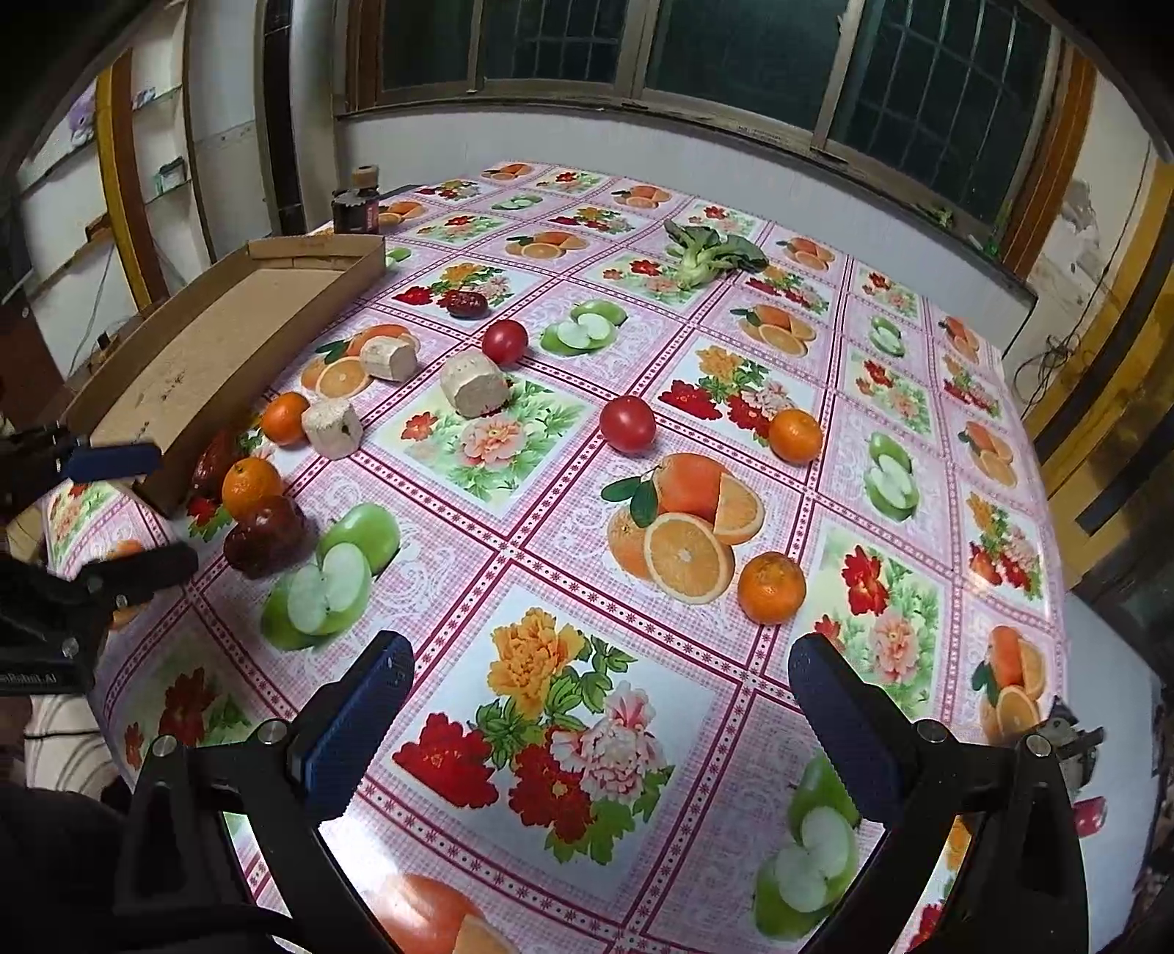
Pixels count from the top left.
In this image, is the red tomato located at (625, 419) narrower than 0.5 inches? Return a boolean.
false
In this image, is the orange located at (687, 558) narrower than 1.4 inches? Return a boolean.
false
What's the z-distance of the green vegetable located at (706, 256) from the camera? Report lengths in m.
0.368 metres
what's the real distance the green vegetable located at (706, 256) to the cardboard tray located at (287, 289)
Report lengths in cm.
41.7 centimetres
